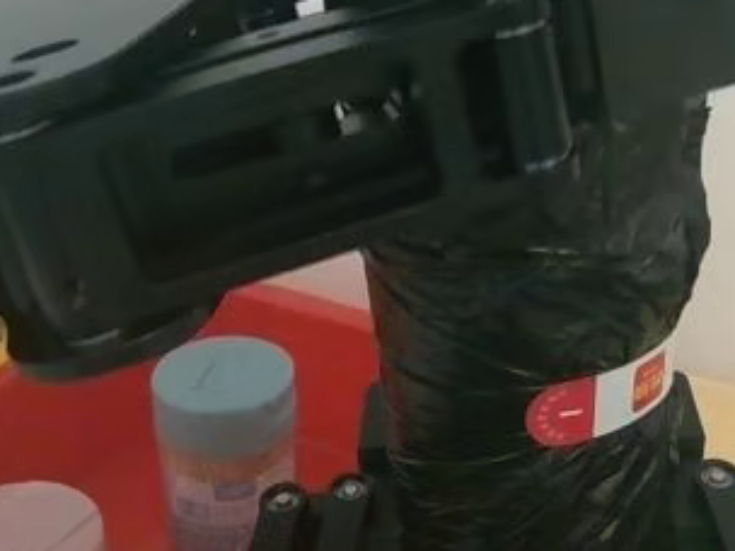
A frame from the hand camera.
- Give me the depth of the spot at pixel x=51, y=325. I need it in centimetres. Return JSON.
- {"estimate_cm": 8.3}
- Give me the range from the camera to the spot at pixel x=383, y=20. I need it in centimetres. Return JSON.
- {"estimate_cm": 9.2}
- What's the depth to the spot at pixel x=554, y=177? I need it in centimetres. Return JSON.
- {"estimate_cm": 9.8}
